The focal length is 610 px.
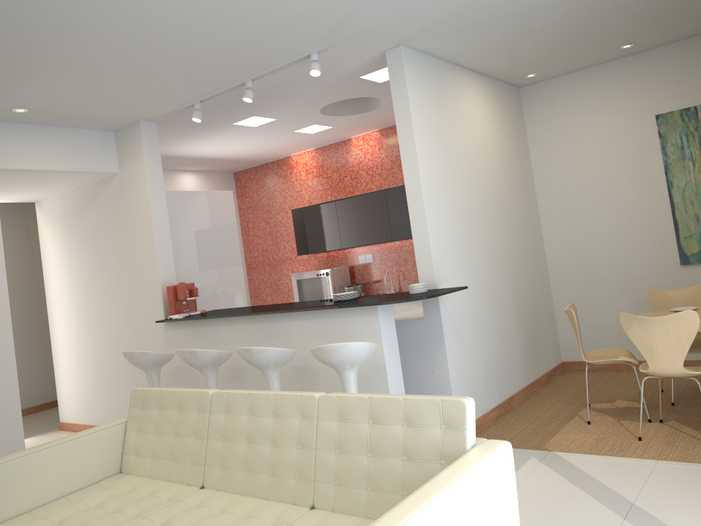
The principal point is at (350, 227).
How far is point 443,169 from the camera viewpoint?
514 centimetres

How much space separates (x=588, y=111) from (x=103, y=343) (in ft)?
18.9

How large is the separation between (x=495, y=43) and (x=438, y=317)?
2389mm

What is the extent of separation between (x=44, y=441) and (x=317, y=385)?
395cm

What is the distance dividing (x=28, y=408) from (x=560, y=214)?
25.0 ft

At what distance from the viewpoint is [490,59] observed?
564 centimetres

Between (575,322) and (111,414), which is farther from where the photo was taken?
(111,414)

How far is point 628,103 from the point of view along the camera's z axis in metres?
6.17

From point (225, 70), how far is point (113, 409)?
12.9ft

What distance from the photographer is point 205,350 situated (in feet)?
15.7

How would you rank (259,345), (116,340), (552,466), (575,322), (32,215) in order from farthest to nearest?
(32,215) → (116,340) → (259,345) → (575,322) → (552,466)

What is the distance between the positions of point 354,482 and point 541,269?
4.50m

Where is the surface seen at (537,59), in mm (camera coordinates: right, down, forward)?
(1807, -1619, 5870)

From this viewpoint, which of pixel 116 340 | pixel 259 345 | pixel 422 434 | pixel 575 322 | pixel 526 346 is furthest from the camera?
pixel 116 340

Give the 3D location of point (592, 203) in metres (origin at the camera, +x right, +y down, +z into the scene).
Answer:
(2.57, -0.25, 6.43)

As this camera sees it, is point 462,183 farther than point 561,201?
No

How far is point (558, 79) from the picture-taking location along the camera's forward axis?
6.59 m

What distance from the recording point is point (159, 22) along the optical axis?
3.85 m

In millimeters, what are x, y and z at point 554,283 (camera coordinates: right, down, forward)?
(2261, 627, 6706)

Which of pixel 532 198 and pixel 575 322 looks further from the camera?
pixel 532 198

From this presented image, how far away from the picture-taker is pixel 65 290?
7.05 m

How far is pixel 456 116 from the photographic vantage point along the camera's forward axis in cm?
548

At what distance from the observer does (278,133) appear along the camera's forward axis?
24.5 ft
